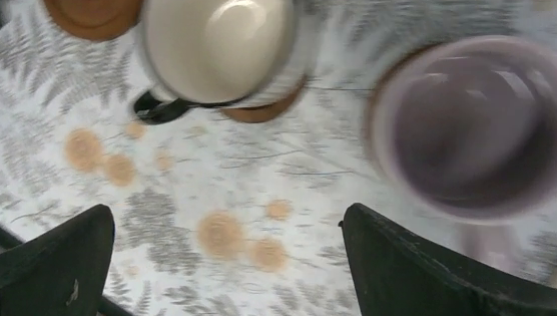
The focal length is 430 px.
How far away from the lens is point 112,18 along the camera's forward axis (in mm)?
344

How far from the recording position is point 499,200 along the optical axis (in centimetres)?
23.0

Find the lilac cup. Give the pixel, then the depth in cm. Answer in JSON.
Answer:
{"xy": [478, 125], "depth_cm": 29.7}

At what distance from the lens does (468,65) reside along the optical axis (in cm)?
29.3

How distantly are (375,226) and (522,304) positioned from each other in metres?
0.056

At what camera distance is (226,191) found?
34.9 centimetres

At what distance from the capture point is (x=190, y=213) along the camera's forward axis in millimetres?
357

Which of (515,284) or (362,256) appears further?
(362,256)

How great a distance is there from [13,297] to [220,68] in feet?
0.614

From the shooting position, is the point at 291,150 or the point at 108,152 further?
the point at 108,152

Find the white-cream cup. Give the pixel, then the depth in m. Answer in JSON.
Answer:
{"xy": [217, 20], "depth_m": 0.248}

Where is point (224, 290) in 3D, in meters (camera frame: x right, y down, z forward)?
(-0.046, 0.111, 0.359)

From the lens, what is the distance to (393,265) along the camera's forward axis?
10.9 cm

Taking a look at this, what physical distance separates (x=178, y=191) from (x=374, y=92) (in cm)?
17.3

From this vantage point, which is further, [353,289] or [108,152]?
[108,152]

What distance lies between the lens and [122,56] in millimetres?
355

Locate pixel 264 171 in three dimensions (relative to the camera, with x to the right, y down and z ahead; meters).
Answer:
(-0.012, 0.010, 0.340)

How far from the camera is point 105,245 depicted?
136 millimetres

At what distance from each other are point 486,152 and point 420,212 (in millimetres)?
59
